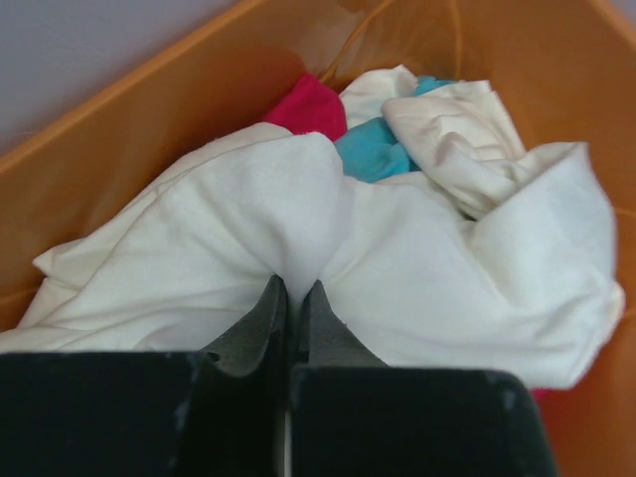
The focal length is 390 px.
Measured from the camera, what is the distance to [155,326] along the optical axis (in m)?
0.138

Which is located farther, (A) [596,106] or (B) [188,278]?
(A) [596,106]

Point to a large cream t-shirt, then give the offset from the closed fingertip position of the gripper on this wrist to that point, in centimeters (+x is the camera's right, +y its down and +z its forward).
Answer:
(448, 258), offset (6.3, -1.0, 1.9)

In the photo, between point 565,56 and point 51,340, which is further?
point 565,56

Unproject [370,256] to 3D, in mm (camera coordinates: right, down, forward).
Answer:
(22, 7, 161)

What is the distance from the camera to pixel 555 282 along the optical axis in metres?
0.177

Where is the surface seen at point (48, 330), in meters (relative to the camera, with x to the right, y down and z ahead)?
(-0.099, 0.033, 0.142)

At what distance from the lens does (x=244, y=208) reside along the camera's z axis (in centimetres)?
14.0

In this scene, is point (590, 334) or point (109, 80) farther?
point (590, 334)

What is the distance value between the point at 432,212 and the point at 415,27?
0.148m

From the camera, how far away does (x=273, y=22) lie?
0.176 metres

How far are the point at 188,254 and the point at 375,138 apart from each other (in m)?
0.150

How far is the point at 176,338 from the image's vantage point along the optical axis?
13.6 centimetres

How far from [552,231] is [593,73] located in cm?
10.5

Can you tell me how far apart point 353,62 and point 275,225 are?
17.9cm

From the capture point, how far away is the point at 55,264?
164 mm

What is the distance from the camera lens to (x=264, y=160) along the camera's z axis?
0.147 m

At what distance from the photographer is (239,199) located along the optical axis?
0.141 meters
